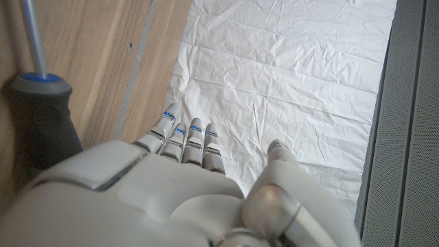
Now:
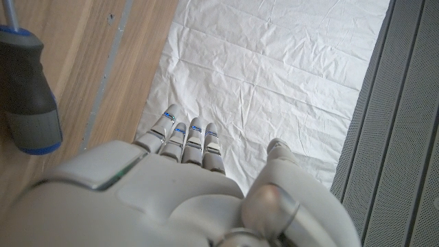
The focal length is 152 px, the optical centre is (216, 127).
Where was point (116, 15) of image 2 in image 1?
[135, 43]
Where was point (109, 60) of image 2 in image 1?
[128, 89]
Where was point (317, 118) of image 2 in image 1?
[335, 125]
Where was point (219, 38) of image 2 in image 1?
[228, 53]
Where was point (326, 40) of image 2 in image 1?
[337, 46]
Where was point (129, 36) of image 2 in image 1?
[146, 62]
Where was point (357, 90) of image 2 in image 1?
[374, 93]
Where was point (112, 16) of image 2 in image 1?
[131, 45]
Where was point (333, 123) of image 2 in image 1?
[353, 129]
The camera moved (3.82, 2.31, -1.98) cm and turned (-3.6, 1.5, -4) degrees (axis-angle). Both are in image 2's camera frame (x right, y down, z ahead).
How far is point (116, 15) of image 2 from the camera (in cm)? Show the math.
In image 1: (135, 43)
Lens distortion: small, but non-square pixels can throw off triangulation
Depth ≈ 24.9 cm
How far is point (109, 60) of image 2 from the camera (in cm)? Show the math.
In image 1: (128, 89)
Lens distortion: small, but non-square pixels can throw off triangulation
Depth ≈ 26.5 cm
